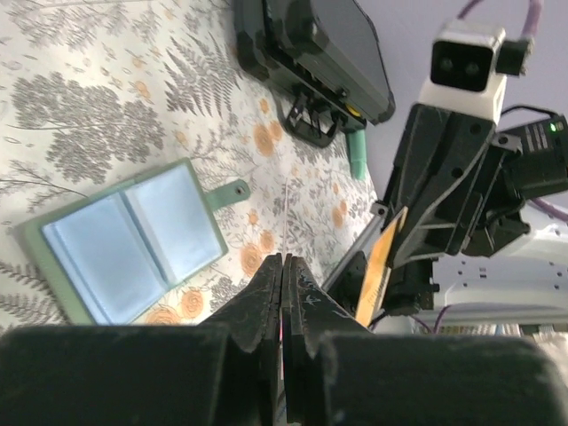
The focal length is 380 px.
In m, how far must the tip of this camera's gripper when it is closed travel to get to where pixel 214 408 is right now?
0.117

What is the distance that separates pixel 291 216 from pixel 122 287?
289mm

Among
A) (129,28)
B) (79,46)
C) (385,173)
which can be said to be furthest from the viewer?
(385,173)

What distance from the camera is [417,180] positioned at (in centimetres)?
25.2

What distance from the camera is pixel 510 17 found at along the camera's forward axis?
0.665 meters

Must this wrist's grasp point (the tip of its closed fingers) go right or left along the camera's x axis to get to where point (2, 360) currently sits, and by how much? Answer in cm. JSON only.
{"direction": "left", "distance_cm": 2.4}

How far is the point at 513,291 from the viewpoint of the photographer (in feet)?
1.643

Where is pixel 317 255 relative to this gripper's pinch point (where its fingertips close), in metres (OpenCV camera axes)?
(0.052, 0.045, 0.443)

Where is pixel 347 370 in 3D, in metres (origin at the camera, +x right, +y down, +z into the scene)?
(0.005, 0.013, 0.031)

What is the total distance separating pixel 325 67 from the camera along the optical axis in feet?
1.704

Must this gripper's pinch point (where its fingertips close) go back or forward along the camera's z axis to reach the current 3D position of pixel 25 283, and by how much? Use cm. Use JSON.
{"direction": "forward", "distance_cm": 10.5}

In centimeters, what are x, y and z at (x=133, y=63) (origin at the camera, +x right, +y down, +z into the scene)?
(-14.3, -14.3, 36.6)

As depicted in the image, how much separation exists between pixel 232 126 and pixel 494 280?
1.333 feet

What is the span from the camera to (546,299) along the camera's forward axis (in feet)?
1.602

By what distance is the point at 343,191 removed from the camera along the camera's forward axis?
723 mm

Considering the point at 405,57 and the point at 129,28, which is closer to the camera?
the point at 129,28

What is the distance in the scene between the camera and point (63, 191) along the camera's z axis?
287 millimetres

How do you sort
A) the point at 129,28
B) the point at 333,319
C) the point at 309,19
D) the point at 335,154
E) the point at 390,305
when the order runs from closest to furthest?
the point at 333,319 → the point at 129,28 → the point at 309,19 → the point at 390,305 → the point at 335,154

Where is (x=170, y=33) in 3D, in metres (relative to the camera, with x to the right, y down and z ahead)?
(-0.122, -0.194, 0.415)

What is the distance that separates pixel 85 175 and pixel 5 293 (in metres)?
0.103

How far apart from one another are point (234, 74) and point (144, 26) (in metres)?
0.138

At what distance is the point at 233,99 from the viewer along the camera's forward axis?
0.487m

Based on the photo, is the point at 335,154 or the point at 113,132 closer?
the point at 113,132

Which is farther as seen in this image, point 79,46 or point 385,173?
point 385,173

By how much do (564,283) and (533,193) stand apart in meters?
0.227

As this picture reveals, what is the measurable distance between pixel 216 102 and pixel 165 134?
0.326 feet

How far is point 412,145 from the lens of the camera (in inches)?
10.50
